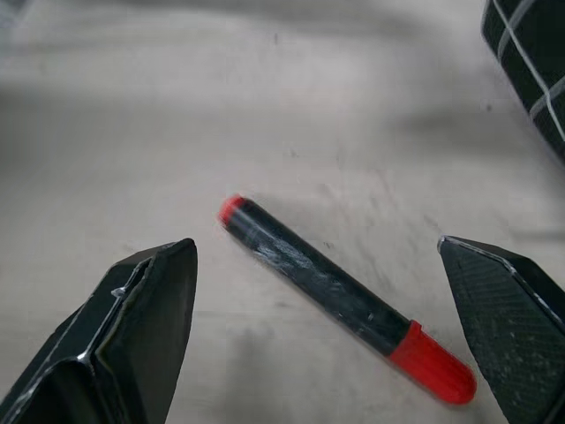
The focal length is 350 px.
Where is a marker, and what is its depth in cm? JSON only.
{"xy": [344, 299], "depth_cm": 13.4}
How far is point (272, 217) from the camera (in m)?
0.147
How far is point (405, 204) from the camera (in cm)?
16.4
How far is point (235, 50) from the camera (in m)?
0.217
